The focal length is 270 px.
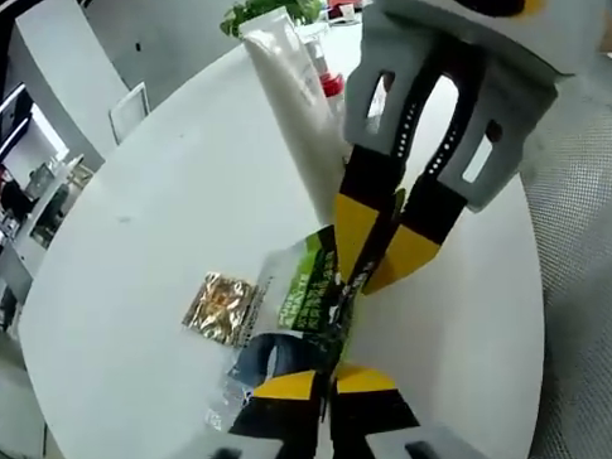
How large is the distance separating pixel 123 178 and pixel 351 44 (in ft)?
2.360

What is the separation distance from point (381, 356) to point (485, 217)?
15.1cm

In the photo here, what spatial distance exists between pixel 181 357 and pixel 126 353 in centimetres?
9.5

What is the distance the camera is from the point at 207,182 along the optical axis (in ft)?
1.214

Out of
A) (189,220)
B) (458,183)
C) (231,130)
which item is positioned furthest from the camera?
(231,130)

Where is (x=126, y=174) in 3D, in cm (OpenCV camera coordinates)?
(-45.8, -14.5, 55.9)

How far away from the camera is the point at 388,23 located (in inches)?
3.02

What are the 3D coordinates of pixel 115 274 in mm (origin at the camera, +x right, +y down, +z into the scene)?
(-291, 63, 325)

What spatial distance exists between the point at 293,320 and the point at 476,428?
146mm

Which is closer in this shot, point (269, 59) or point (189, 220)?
point (269, 59)

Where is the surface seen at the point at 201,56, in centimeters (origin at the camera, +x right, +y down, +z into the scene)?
(-112.4, -184.3, 222.5)

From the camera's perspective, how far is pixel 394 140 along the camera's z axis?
0.316 feet

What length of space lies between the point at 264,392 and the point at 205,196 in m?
0.316

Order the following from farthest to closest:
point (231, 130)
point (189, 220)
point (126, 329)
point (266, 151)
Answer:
point (231, 130)
point (266, 151)
point (189, 220)
point (126, 329)

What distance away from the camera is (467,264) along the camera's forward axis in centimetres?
18.2

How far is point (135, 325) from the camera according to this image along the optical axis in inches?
9.93

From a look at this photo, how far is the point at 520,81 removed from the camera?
60 millimetres

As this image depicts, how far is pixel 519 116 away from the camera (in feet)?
0.220

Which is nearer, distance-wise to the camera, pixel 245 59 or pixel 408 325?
pixel 408 325

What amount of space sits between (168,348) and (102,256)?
0.927 feet

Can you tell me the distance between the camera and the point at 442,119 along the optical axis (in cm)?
29.8

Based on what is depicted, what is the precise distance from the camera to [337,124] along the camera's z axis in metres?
0.149

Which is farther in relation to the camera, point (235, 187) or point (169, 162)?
point (169, 162)
